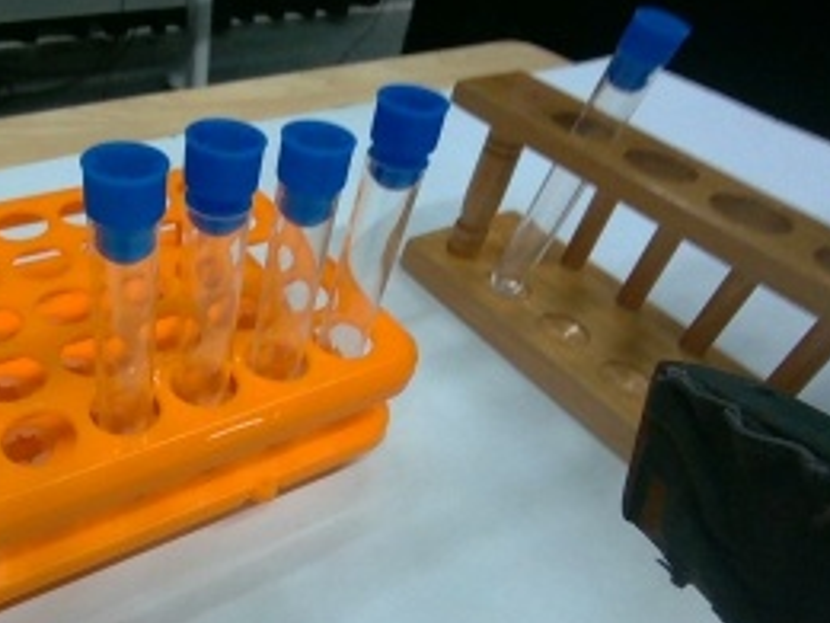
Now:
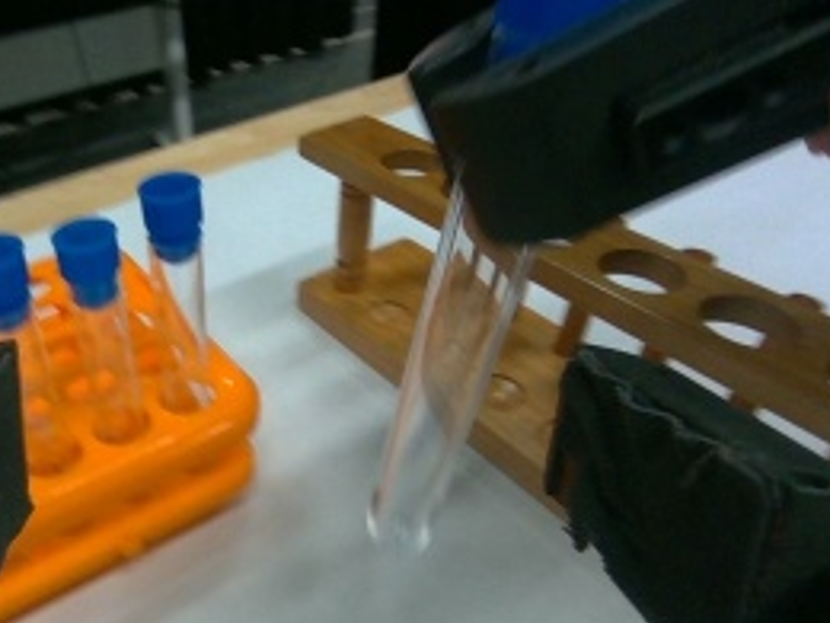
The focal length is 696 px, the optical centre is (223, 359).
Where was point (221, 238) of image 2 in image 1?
hidden
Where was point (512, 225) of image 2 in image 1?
moved
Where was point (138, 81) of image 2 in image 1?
[160, 17]
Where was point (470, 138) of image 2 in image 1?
moved
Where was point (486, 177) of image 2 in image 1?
moved
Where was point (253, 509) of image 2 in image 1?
[372, 469]
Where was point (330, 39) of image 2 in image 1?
[355, 7]
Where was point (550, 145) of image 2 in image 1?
moved
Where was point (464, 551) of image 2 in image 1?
[593, 539]
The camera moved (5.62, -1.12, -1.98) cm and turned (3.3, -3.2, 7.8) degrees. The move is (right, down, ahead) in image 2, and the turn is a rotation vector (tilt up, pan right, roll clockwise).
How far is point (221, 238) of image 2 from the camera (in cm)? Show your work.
In image 1: hidden, so can't triangulate
Depth ≈ 38.5 cm
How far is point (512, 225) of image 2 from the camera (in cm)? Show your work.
In image 1: it moved, so can't triangulate
Depth ≈ 8.9 cm
